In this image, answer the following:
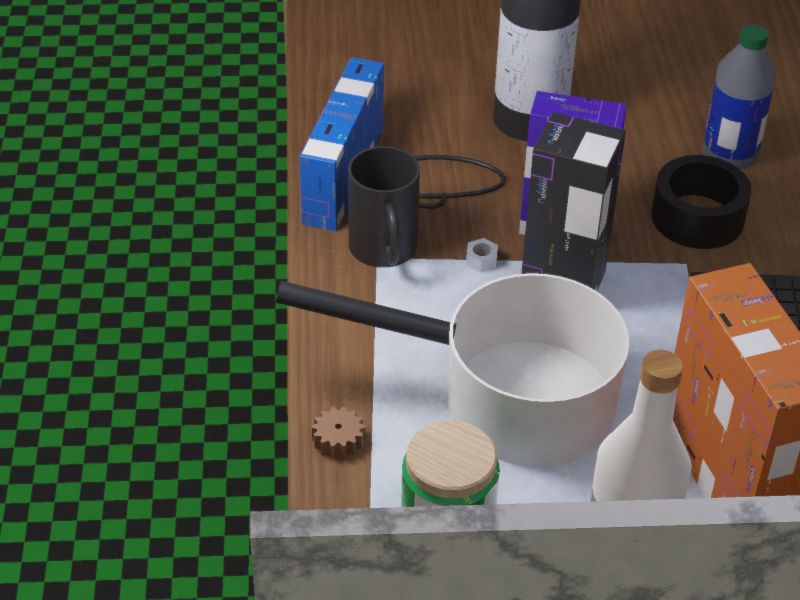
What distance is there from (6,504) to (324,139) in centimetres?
116.2

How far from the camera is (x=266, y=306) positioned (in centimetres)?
296.9

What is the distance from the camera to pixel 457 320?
156.9 cm

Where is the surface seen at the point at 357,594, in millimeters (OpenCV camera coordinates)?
(-26, 183, 1015)

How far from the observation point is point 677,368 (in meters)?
1.230

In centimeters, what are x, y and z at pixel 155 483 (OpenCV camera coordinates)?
(-40.0, 30.1, 266.9)

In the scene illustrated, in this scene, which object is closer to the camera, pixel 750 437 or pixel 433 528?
pixel 433 528

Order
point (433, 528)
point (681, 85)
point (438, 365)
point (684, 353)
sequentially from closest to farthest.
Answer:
point (433, 528)
point (684, 353)
point (438, 365)
point (681, 85)

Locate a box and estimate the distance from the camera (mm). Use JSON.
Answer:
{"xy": [572, 199], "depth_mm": 1608}

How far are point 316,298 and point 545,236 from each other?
0.261 meters

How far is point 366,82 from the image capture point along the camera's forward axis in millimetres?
1817

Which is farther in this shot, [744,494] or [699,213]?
[699,213]

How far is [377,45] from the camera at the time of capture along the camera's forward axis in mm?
2035

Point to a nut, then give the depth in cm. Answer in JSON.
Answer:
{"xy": [481, 249], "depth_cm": 175.6}

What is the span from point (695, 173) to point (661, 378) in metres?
0.639

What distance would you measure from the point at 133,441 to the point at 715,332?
150.9 cm

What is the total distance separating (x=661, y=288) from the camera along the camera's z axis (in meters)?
1.728

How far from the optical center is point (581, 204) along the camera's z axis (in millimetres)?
1608

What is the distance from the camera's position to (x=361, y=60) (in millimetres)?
1847
